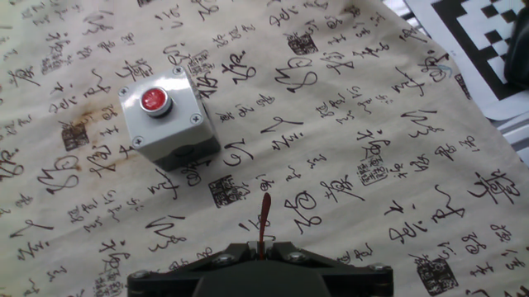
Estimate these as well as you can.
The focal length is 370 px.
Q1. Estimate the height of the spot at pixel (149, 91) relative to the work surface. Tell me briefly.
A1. Its height is 9.2 cm.

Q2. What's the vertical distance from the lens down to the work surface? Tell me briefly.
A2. It's 40.4 cm up.

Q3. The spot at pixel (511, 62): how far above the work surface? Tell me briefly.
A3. Its height is 1.7 cm.

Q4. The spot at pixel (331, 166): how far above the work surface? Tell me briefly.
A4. Its height is 0.0 cm.

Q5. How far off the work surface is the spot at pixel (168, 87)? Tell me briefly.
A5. Its height is 8.0 cm.

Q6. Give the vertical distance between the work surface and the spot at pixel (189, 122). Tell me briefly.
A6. Its height is 8.0 cm.

